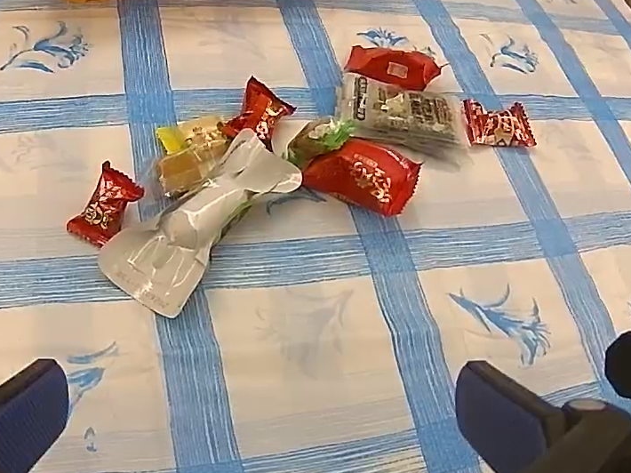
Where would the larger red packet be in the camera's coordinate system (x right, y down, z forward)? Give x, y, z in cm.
(5.5, -1.7, 35.9)
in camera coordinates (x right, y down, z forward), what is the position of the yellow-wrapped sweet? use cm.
(-4.1, -3.7, 37.4)
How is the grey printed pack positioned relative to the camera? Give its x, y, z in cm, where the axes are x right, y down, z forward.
(8.5, -5.7, 40.5)
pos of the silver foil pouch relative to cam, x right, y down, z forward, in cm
(-3.3, 0.3, 33.0)
